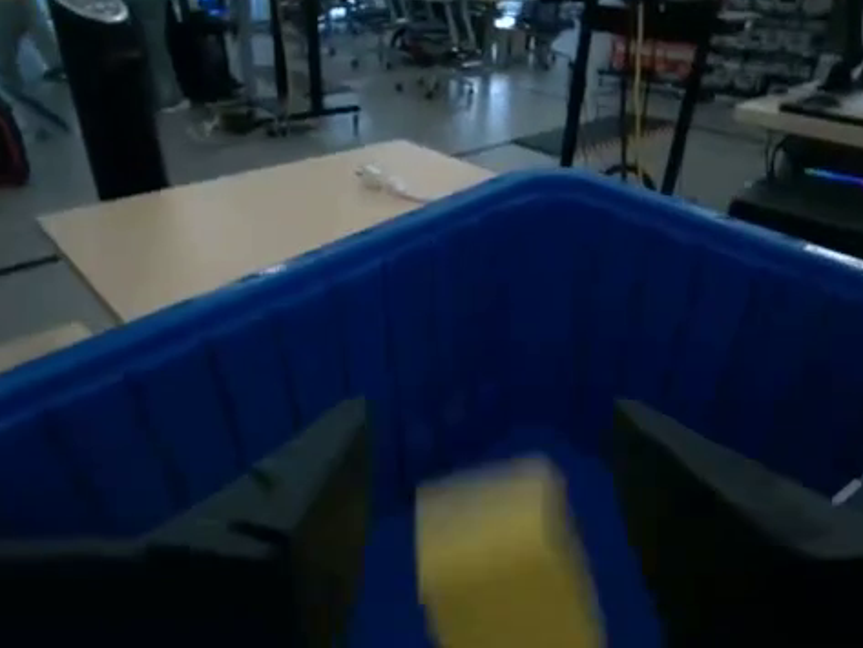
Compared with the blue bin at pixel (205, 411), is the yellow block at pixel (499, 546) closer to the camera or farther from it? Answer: closer
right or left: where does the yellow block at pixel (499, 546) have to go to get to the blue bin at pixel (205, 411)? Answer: left
